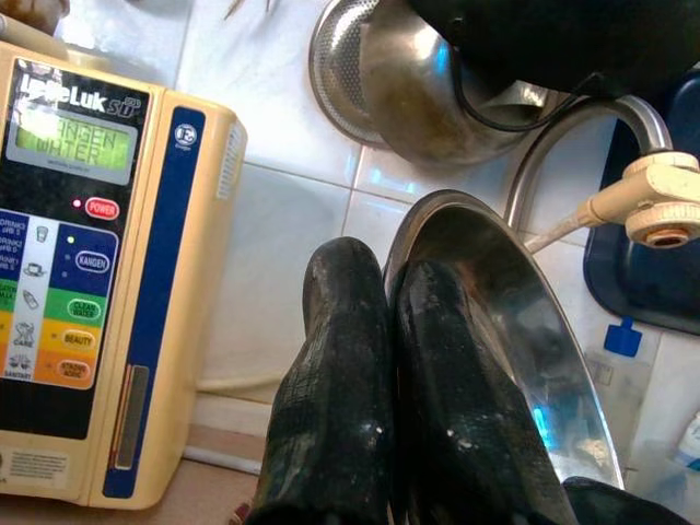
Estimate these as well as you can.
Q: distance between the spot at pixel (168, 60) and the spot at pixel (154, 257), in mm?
about 251 millimetres

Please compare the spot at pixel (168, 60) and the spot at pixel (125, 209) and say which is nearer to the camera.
the spot at pixel (125, 209)

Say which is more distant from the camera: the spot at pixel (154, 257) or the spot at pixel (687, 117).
the spot at pixel (687, 117)

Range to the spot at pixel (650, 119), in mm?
about 293 millimetres

